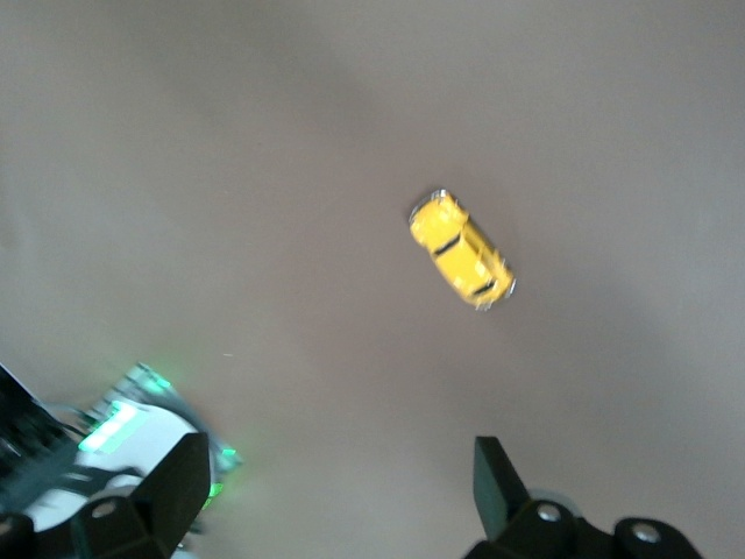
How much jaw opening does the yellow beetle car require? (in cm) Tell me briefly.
About 4.9 centimeters, judging by the image.
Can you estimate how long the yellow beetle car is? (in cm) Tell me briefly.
11.0 centimeters, roughly.
